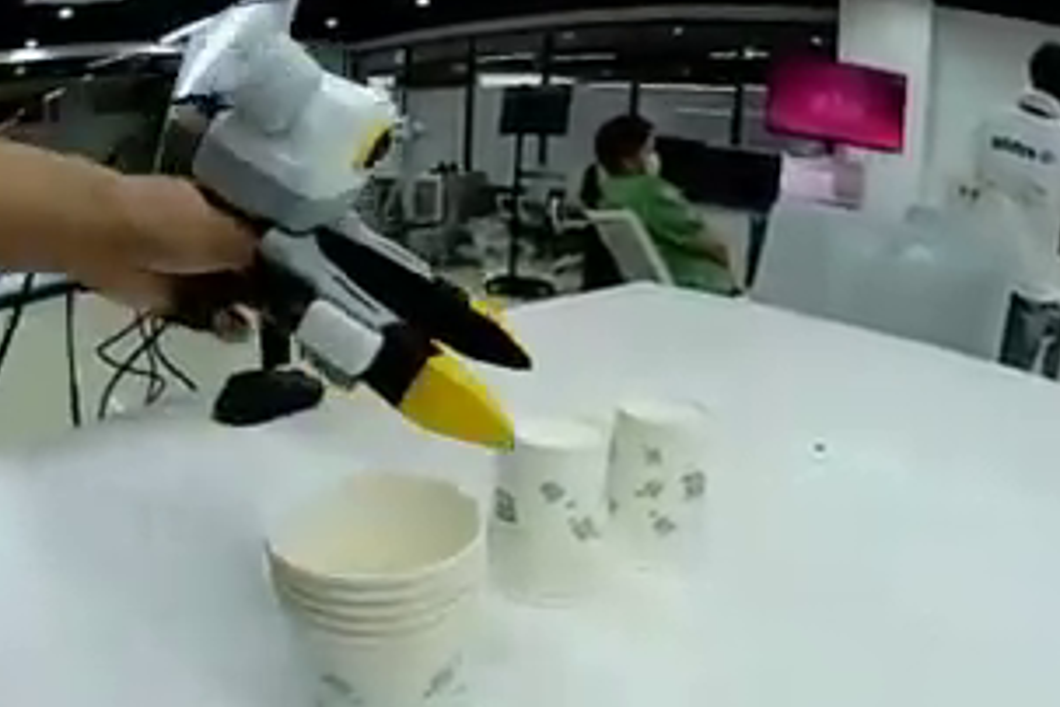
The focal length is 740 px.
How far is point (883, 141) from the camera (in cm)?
260.1
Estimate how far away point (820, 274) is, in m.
1.157
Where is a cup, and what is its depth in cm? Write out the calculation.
Position in the image: (659, 456)
Edges: (659, 400), (659, 561)
Size in pixels = 561 − 400 = 161 px
Actual size ≈ 9.2 cm
Depth = focal length × actual size / size in pixels = 740 × 9.2 / 161 = 42.3 cm
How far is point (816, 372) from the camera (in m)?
0.836
